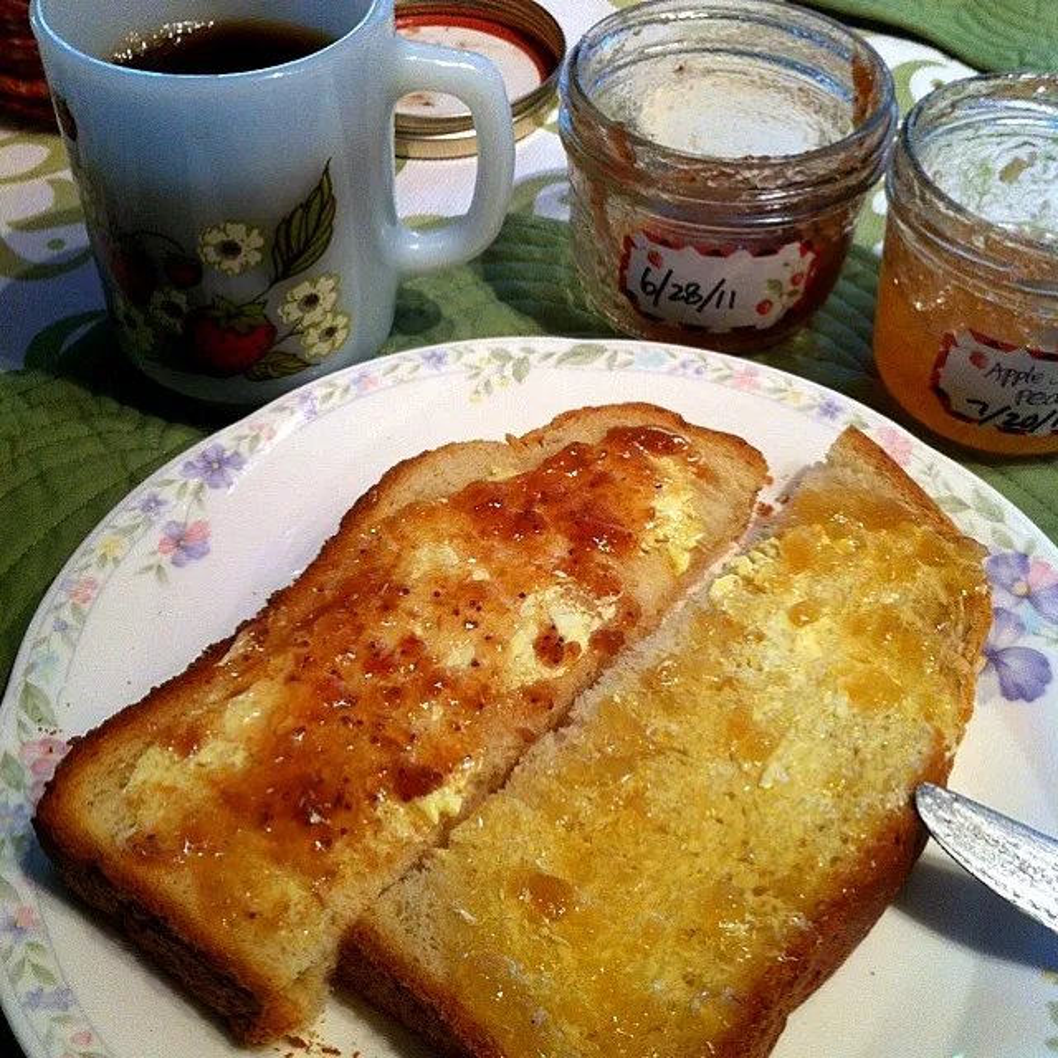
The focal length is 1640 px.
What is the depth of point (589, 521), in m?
0.368
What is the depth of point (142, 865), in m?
0.320
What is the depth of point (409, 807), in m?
0.329
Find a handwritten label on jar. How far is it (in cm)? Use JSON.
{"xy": [713, 283], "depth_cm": 42.2}
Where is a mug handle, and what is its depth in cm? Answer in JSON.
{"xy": [490, 154], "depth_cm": 40.6}
